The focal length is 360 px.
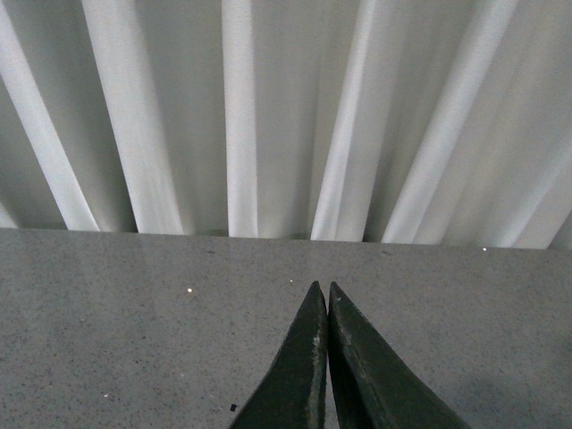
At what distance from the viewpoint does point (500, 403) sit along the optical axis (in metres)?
0.37

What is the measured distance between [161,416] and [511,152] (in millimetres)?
559

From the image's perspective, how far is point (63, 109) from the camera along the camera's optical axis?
45.8 cm

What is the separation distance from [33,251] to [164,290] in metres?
0.24

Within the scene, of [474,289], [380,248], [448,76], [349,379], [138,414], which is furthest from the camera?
[380,248]

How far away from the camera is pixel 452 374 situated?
0.40 meters

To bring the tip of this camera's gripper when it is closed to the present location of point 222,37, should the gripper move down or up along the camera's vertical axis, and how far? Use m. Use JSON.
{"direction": "up", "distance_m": 0.233}

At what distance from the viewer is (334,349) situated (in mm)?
82

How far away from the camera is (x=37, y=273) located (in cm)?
50.8

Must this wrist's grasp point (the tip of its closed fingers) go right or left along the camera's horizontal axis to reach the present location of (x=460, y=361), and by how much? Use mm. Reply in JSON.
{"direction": "right", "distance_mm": 193}

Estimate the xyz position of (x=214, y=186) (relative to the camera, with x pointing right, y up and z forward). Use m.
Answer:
(-0.112, 0.053, 0.567)

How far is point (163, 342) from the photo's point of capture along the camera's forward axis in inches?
16.36

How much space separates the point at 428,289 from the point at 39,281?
1.797 ft

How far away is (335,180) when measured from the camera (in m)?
0.51

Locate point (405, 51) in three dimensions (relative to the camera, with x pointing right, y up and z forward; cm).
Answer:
(14.5, 20.3, 42.7)

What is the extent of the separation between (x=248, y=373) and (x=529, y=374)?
31.4 centimetres

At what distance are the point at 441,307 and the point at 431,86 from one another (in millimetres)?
294

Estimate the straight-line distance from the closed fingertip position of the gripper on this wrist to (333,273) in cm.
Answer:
43.5

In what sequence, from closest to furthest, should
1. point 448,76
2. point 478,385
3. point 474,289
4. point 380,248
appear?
1. point 478,385
2. point 448,76
3. point 474,289
4. point 380,248

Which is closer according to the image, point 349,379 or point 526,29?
point 349,379

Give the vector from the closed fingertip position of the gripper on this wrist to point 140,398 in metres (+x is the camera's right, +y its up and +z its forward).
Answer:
(-0.156, -0.160, 0.257)

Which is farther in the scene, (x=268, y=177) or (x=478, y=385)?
(x=268, y=177)

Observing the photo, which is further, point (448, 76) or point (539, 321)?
point (539, 321)

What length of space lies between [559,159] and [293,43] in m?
0.40

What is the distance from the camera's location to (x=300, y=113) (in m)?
0.48

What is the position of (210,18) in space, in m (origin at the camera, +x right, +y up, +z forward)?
(-0.089, 0.240, 0.421)

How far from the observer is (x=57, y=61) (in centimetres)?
43.4
